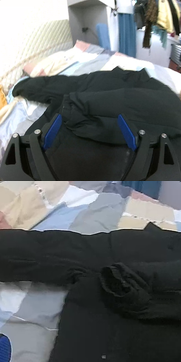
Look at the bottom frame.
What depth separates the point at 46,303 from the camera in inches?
17.57

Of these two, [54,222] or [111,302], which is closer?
[111,302]

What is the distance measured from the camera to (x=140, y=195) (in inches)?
41.80

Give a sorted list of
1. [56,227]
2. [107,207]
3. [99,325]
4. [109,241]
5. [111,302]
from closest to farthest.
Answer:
[99,325], [111,302], [109,241], [56,227], [107,207]

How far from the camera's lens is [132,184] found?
2.194 m

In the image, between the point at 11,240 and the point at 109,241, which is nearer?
the point at 11,240

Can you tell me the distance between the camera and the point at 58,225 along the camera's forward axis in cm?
72.4

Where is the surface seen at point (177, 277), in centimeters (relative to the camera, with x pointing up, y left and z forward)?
(-1.2, -17.4, 40.2)

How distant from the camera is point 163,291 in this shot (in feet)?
1.336

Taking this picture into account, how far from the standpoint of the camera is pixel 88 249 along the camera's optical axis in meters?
0.530

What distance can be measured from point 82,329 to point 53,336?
0.229 ft

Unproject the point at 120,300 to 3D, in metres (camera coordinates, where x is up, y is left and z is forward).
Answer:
(-0.058, -0.059, 0.422)

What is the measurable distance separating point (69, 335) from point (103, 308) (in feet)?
0.320

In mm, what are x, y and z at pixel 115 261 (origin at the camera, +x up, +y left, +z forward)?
(25, -62, 540)

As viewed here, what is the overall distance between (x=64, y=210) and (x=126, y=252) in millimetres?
375

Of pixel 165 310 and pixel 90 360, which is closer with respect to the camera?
pixel 90 360

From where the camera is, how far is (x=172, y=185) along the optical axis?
2213 millimetres

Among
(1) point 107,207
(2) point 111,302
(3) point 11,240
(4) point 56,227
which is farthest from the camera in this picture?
(1) point 107,207

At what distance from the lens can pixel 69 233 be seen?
560 mm

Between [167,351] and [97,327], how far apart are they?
0.437ft

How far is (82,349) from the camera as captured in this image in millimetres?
325

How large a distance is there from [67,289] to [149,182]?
82.56 inches

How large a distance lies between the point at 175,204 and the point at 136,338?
2375 mm
